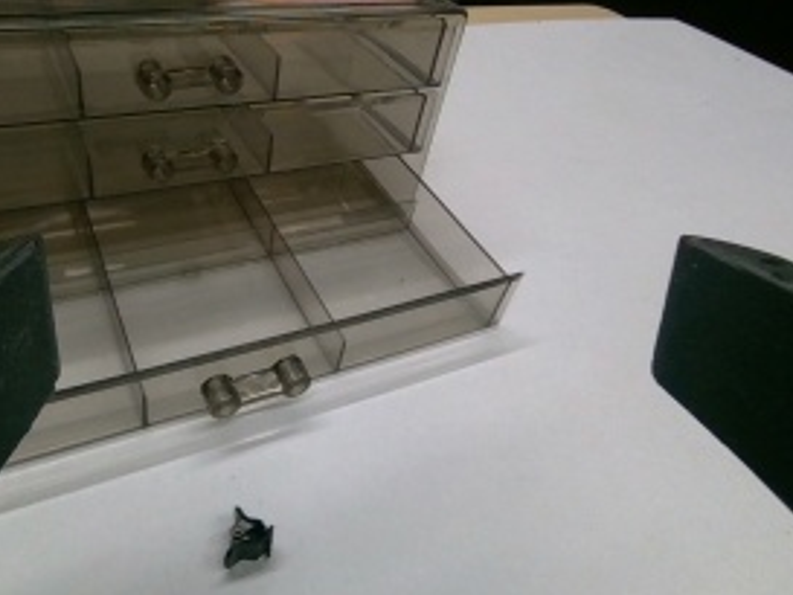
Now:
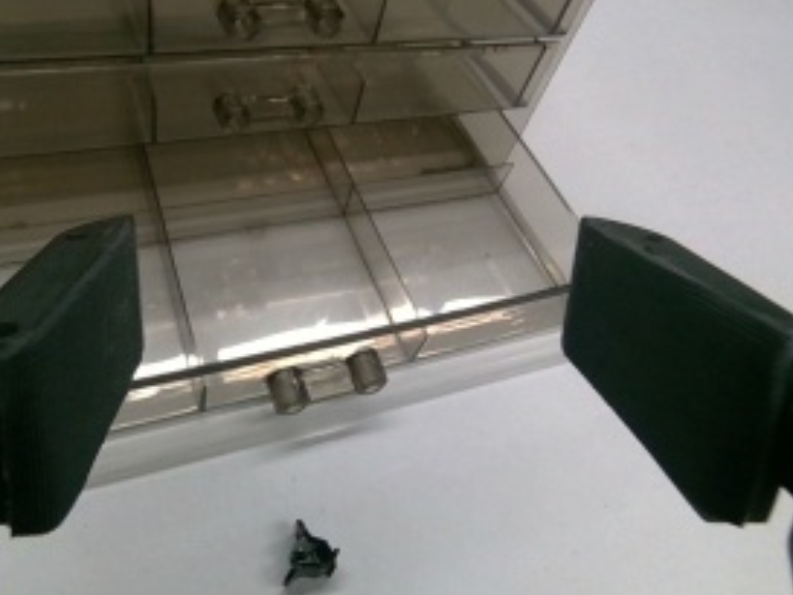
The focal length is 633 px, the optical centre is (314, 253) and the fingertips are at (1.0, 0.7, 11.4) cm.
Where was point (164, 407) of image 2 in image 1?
[108, 425]
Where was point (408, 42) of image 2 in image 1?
[305, 97]
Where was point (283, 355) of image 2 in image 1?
[209, 361]
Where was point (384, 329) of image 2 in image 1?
[304, 332]
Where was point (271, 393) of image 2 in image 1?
[206, 401]
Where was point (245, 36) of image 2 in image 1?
[160, 96]
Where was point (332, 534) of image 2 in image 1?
[267, 516]
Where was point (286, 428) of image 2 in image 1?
[224, 435]
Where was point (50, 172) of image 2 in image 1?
[2, 238]
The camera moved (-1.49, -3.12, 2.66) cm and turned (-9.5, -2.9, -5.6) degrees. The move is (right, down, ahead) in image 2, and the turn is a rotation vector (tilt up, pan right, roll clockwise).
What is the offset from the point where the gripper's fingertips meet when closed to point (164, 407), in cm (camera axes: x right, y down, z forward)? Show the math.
Match in image 1: (108, 425)
Lens distortion: small
Corrected for the turn = (108, 425) rotated by (9.5, 2.9, 5.6) degrees = (138, 296)
Disparity in y = 296 − 407 = -111 px
Pixels from centre = 296 − 253 = 43 px
Depth = (focal length × move down − pixels from centre × move ahead) ÷ disparity = (633 × (-3.12) − 43 × 2.66) ÷ (-111) = (-1974.96 − 114.38) ÷ (-111) = -2089.34 ÷ (-111) = 18.8 cm
Right of the camera = (x − centre x) × depth ÷ focal length = (164 − 314) × 18.8 ÷ 633 = -4.5 cm
Down from the camera = (y − centre y) × depth ÷ focal length = (407 − 253) × 18.8 ÷ 633 = 4.6 cm
Offset = (right, down, depth) − fingertips = (-4.5, 4.6, 18.8) − (1.0, 0.7, 11.4) = (-5.5, 3.9, 7.4) cm
Between the fingers? no
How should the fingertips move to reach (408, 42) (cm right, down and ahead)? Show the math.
Match in image 1: (305, 97)
Lens distortion: small
Corrected for the turn = (305, 97) rotated by (9.5, 2.9, 5.6) degrees = (359, -19)
Disparity in y = -19 − 42 = -61 px
Pixels from centre = -19 − 253 = -272 px
Depth = (focal length × move down − pixels from centre × move ahead) ÷ disparity = (633 × (-3.12) − (-272) × 2.66) ÷ (-61) = (-1974.96 − (-723.52)) ÷ (-61) = -1251.44 ÷ (-61) = 20.5 cm
Right of the camera = (x − centre x) × depth ÷ focal length = (408 − 314) × 20.5 ÷ 633 = 3.0 cm
Down from the camera = (y − centre y) × depth ÷ focal length = (42 − 253) × 20.5 ÷ 633 = -6.8 cm
Offset = (right, down, depth) − fingertips = (3.0, -6.8, 20.5) − (1.0, 0.7, 11.4) = (2.0, -7.5, 9.1) cm
Between the fingers? no
